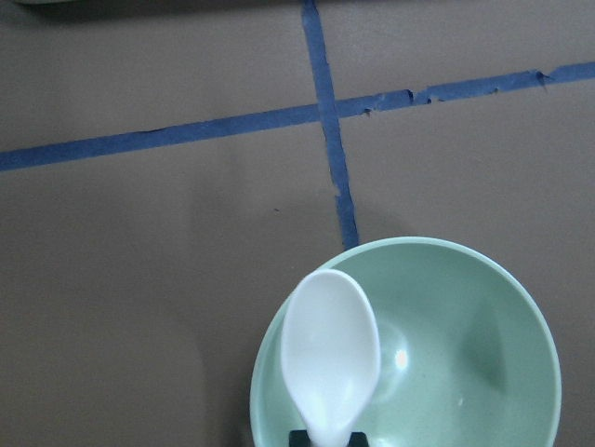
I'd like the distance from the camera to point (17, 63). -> 22.4 cm
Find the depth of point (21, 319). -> 22.2 cm
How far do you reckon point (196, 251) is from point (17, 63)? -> 13.5 cm
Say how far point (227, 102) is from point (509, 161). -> 16.2 cm
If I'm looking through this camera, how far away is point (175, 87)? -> 23.1 cm
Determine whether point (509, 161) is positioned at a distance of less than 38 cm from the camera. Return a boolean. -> true
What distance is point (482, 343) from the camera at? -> 21.3 cm
